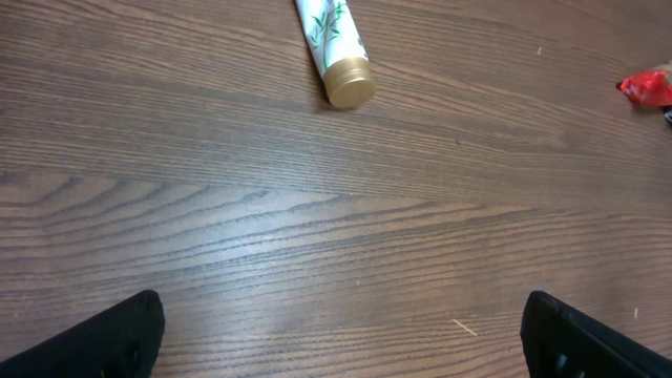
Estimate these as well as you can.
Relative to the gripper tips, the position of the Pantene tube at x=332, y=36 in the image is higher.
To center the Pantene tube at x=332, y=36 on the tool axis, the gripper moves 0.2 in to the left and 2.4 in up.
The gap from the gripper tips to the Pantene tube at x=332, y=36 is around 11.6 in.
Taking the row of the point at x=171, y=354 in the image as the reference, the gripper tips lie above it.
